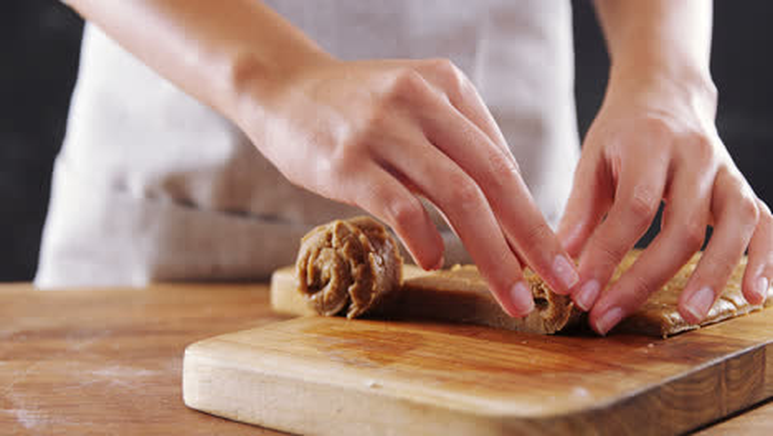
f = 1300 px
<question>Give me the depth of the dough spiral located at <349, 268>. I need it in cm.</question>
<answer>61.2</answer>
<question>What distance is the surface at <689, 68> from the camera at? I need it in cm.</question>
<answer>70.2</answer>
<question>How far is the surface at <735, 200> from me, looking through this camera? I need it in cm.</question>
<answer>60.7</answer>
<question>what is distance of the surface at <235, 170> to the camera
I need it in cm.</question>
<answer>79.6</answer>
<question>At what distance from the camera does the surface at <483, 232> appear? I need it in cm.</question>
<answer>53.6</answer>
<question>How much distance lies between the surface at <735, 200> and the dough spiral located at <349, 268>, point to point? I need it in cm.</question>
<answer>18.3</answer>
